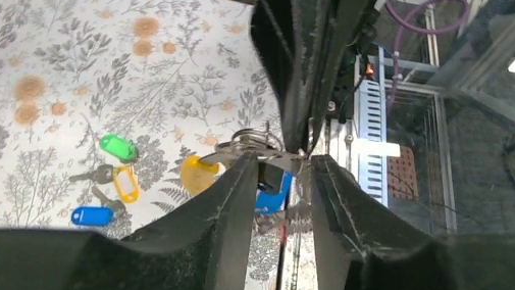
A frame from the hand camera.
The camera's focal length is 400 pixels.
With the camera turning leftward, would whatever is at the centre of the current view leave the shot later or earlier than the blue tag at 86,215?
earlier
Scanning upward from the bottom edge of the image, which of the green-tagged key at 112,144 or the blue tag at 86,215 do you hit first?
the blue tag
